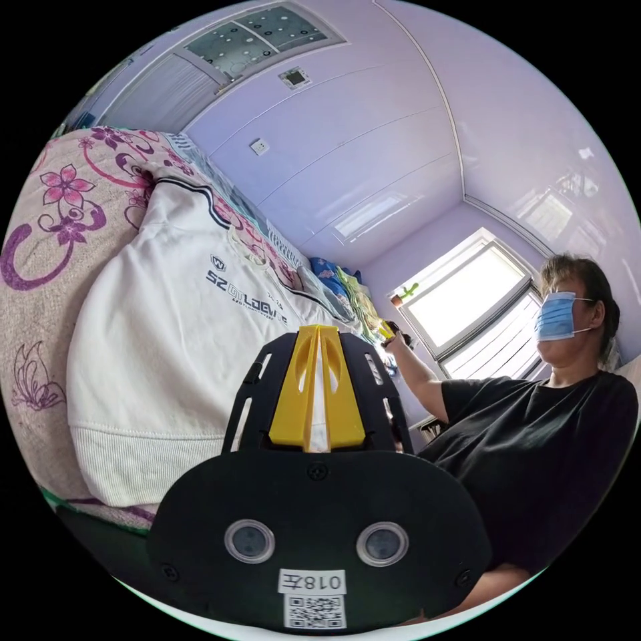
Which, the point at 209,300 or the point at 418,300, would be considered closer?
the point at 209,300

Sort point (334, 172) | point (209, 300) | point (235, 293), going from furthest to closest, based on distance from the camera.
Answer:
point (334, 172) > point (235, 293) > point (209, 300)

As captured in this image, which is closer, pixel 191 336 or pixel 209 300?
pixel 191 336

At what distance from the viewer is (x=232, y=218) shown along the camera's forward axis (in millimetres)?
802

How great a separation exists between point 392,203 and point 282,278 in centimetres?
187.1

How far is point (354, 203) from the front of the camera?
1.837 m

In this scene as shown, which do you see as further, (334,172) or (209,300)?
(334,172)

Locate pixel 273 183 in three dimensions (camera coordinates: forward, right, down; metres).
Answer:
(1.450, -0.476, -1.360)

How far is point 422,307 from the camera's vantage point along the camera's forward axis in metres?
2.129

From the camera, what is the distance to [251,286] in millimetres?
595

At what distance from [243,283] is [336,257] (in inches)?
78.27

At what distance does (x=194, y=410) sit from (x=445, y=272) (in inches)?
106.37

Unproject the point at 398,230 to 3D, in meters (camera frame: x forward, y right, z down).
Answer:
(2.274, 1.031, -1.313)

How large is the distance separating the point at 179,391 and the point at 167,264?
0.901 ft

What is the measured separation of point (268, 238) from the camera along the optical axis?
1.292 metres

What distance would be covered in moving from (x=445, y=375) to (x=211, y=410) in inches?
91.67

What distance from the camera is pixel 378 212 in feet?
6.516

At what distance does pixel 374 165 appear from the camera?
1.507 metres

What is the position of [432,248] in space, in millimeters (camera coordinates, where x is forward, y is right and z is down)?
(2179, 1482, -1053)

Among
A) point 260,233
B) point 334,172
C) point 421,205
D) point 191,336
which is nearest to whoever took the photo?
point 191,336

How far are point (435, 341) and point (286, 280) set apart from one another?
180.2cm

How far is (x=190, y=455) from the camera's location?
0.156 meters

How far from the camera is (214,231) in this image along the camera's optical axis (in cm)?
56.3
